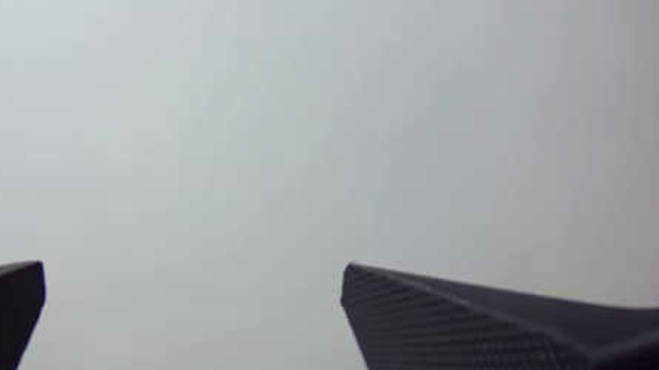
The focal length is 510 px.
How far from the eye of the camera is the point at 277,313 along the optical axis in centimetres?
66.9

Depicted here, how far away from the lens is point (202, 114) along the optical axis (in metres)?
0.630

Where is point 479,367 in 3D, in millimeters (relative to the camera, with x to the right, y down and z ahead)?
(23, 26, 68)

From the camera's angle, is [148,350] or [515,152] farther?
[515,152]

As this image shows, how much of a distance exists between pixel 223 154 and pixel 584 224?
0.586m

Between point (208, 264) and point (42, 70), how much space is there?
0.344 meters

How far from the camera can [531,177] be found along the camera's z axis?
735 millimetres

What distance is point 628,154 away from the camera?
77.9 centimetres

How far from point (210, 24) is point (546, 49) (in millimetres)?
511

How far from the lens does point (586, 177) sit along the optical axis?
76.0cm

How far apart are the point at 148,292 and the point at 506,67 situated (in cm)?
59.7

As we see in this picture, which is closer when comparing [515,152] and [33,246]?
[33,246]

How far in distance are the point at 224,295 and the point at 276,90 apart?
0.276 metres

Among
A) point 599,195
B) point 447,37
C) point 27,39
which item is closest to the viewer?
point 27,39

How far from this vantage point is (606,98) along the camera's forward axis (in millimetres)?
762

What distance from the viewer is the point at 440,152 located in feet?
2.295

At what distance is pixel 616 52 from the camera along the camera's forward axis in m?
0.764

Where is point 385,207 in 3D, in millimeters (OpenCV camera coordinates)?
(76, 30, 688)

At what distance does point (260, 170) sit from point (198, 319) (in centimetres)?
21.5

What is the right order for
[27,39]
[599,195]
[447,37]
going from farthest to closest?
[599,195]
[447,37]
[27,39]

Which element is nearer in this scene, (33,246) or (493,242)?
(33,246)

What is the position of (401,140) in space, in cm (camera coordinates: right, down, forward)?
(9.9, -5.8, 68.6)

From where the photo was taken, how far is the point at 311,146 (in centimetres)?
66.1
